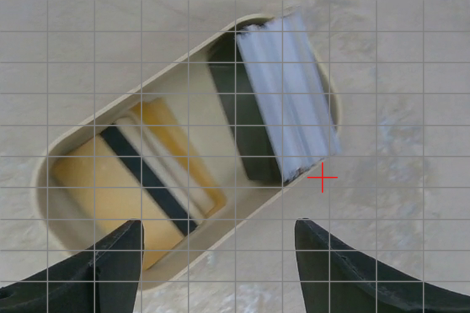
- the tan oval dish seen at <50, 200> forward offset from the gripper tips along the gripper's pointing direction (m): 0.045
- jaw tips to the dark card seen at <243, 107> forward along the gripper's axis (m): 0.105
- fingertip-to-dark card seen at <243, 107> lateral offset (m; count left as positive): -0.015
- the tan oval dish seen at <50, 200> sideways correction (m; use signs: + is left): 0.099
